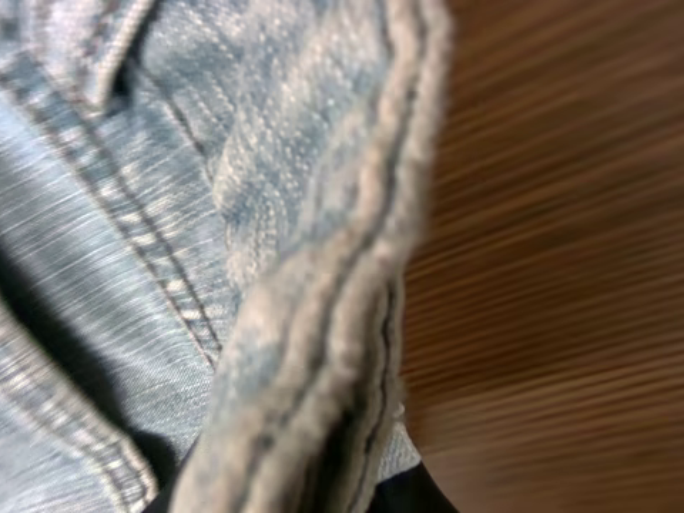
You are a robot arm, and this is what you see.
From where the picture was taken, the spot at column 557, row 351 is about 3.7 in away.
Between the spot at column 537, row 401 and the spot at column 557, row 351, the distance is 0.5 in.
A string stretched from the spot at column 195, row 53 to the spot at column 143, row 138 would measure 0.9 in.
